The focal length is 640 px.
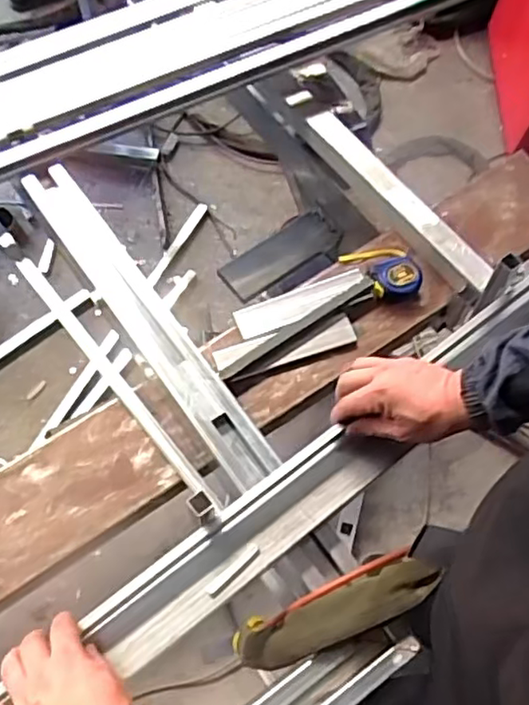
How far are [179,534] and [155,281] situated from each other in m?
0.673

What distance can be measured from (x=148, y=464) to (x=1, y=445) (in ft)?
2.753

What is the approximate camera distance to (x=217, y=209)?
69.97 inches

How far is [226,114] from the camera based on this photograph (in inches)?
73.32

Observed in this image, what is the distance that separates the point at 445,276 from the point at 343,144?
0.908 feet

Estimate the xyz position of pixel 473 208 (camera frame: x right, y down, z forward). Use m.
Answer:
(0.317, -0.217, 0.991)

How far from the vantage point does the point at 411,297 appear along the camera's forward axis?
913 millimetres

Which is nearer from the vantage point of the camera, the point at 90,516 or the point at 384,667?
the point at 384,667

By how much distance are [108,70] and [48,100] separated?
0.117 meters

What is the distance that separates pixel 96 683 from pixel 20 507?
33.2cm

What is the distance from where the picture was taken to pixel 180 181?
1840mm

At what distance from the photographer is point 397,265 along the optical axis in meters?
0.916

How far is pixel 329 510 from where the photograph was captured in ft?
2.165

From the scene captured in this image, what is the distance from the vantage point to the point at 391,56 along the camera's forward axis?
1982mm

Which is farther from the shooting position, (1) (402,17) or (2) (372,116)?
(2) (372,116)

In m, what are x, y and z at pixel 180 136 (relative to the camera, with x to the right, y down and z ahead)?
(-0.240, -0.614, 1.853)

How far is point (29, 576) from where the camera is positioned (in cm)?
74.6

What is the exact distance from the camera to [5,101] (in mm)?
1044

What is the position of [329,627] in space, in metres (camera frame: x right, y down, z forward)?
(0.064, 0.269, 0.611)

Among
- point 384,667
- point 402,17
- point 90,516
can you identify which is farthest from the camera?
point 402,17

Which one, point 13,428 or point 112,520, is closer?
point 112,520

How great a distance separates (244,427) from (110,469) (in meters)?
0.196

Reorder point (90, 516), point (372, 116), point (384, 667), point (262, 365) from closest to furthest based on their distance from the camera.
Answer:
point (384, 667) → point (90, 516) → point (262, 365) → point (372, 116)
